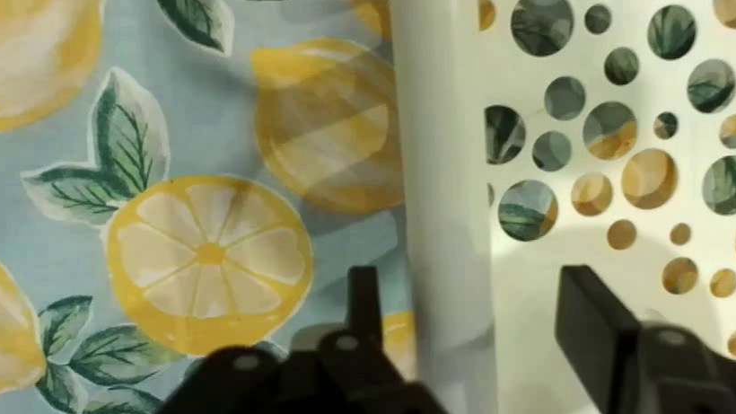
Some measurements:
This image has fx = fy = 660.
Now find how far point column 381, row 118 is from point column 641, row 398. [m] 0.167 m
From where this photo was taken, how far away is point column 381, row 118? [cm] 26.0 cm
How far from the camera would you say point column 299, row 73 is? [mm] 255 mm
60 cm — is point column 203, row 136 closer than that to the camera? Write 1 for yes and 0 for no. 1
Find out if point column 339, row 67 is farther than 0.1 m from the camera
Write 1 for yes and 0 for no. 1
